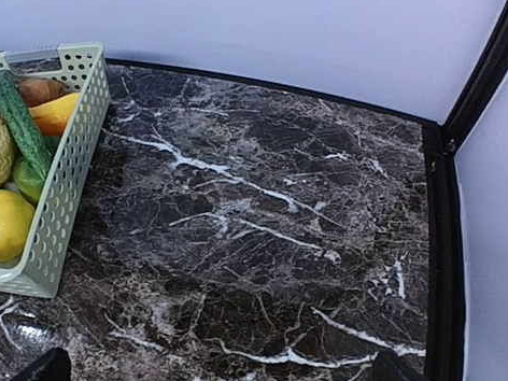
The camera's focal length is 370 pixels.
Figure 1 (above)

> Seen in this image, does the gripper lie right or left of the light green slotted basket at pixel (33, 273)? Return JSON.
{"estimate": "right"}
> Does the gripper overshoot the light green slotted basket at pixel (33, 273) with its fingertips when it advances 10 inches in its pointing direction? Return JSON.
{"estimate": true}
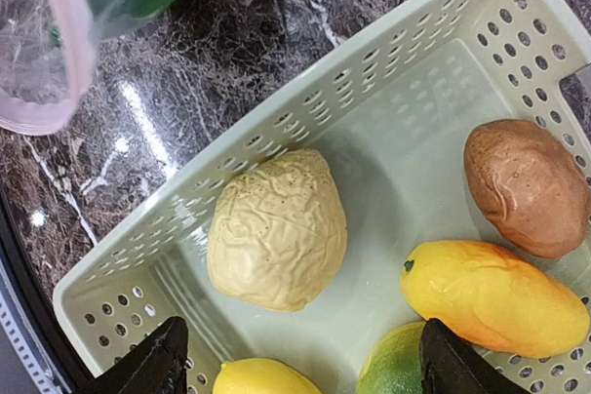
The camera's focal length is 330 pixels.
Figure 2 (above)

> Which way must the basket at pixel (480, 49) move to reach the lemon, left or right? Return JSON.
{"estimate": "left"}
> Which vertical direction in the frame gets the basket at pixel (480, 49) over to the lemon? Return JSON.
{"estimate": "down"}
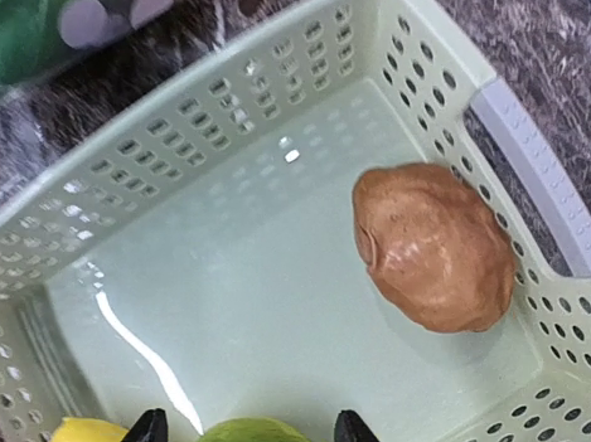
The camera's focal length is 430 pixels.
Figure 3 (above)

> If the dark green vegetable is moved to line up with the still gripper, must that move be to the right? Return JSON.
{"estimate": true}
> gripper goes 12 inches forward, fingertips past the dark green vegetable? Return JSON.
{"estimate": true}
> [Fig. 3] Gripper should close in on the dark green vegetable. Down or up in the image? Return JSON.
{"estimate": "up"}
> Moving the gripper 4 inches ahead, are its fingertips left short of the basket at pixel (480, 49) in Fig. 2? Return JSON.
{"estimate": true}
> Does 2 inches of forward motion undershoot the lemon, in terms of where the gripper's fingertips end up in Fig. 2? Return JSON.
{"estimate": false}
